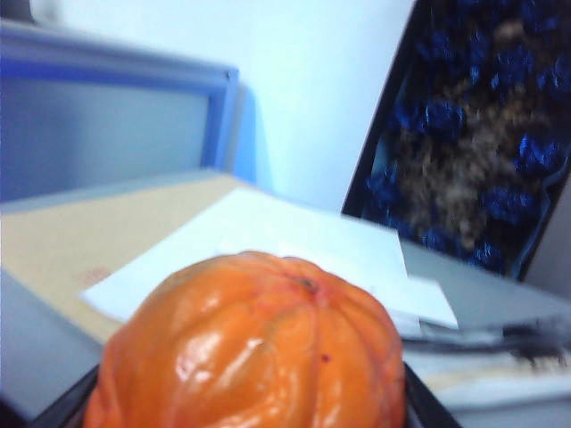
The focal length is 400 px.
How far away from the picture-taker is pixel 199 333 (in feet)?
0.246

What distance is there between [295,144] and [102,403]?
62.8 centimetres

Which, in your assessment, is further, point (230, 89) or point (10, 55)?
point (230, 89)

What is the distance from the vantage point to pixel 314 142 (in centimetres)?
67.0

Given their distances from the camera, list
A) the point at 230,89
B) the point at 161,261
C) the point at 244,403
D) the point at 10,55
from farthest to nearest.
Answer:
the point at 230,89 > the point at 10,55 > the point at 161,261 > the point at 244,403

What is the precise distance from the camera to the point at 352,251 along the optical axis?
0.999 ft

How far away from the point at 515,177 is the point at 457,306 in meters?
0.259

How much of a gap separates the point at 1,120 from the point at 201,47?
43.3 cm

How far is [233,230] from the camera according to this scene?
288 millimetres

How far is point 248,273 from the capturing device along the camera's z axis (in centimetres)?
9.2

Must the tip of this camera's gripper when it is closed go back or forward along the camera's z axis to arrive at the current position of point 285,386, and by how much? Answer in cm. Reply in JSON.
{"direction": "back", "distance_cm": 2.6}

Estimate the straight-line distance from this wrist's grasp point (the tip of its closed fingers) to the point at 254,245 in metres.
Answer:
0.177

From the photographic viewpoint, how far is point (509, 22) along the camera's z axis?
45.8 centimetres

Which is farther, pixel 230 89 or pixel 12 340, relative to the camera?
pixel 230 89

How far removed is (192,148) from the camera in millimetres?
655

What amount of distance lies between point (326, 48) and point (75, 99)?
369 millimetres

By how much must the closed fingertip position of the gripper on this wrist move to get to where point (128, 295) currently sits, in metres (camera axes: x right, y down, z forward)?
(-0.067, 0.002, 0.096)

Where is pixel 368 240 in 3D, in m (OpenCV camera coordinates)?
(0.064, 0.023, 0.336)

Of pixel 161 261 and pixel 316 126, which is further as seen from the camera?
pixel 316 126

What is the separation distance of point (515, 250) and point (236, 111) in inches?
19.64

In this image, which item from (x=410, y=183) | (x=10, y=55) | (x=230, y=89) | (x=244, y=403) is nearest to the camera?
(x=244, y=403)

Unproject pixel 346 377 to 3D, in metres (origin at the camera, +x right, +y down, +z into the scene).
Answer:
(0.010, 0.030, 0.075)

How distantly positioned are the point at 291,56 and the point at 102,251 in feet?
1.734

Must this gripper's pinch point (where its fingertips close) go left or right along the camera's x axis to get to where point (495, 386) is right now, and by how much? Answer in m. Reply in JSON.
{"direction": "right", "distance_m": 0.101}

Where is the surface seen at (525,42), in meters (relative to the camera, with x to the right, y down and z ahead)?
(0.261, -0.190, 0.453)

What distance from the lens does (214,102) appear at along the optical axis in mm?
671

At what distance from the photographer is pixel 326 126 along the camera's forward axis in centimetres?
65.5
